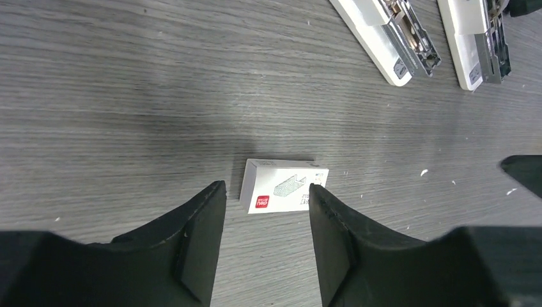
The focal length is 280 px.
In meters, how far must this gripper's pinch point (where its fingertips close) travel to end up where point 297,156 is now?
0.05

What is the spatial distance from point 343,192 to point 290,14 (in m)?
0.14

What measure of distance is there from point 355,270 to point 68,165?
0.13 metres

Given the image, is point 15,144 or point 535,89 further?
point 535,89

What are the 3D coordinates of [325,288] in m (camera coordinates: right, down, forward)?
(0.020, 0.049, 0.101)

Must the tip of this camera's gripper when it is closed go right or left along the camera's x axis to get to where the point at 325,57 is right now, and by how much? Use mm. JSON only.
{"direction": "right", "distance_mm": 38}

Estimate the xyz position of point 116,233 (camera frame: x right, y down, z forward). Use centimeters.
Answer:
(-8.4, 4.3, 14.9)

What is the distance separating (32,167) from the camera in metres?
0.12

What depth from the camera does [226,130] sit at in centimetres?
16.0

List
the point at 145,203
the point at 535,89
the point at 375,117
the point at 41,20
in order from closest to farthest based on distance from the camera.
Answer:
the point at 41,20 < the point at 145,203 < the point at 375,117 < the point at 535,89

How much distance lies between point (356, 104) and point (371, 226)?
5.24 inches

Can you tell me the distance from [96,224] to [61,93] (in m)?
0.07

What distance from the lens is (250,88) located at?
0.16 metres

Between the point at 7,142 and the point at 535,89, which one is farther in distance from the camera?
the point at 535,89

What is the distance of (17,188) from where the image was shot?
0.401 ft

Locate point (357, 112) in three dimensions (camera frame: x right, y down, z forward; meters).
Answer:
(0.064, -0.031, 0.204)

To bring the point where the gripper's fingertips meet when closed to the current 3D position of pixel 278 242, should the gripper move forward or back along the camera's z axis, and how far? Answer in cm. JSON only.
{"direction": "forward", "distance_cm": 5.9}

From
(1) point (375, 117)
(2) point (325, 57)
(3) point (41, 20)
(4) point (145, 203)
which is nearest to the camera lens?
(3) point (41, 20)

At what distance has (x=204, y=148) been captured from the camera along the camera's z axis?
0.16 m

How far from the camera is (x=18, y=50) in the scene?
0.356 feet

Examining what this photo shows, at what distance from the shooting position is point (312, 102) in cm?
18.2

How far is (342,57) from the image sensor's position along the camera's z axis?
0.599ft

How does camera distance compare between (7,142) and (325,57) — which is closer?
(7,142)

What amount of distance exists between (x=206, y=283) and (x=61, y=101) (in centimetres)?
10.0

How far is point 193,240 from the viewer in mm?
85

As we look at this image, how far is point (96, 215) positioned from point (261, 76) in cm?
11.6

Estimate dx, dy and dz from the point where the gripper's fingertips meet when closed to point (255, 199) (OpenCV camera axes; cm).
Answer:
(-0.6, 0.9, 1.6)
